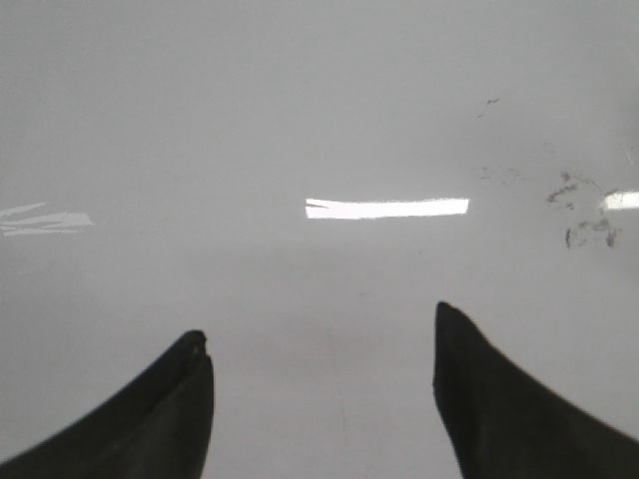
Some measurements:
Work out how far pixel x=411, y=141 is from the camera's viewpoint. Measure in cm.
38.7 centimeters

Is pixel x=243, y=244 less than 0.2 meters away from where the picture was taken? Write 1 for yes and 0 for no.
0

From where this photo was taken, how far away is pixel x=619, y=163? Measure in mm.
377 millimeters

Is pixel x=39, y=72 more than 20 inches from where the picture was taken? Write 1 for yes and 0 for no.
0

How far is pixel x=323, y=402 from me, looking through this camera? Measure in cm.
38.6 centimeters

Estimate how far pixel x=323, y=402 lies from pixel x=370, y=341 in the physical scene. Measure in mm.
60 millimeters

